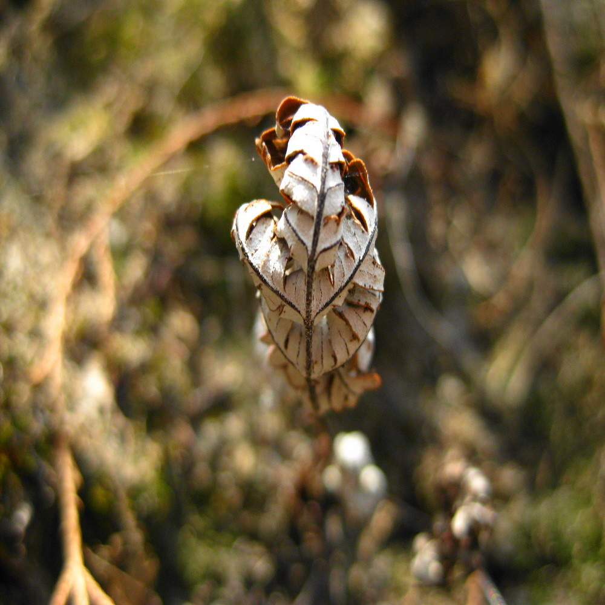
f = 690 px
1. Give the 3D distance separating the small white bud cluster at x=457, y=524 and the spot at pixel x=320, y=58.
9.8 cm
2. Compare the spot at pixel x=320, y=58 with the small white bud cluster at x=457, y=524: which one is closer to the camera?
the small white bud cluster at x=457, y=524
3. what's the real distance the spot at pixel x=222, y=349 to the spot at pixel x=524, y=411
5.9 cm
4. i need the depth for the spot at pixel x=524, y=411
13.3 cm
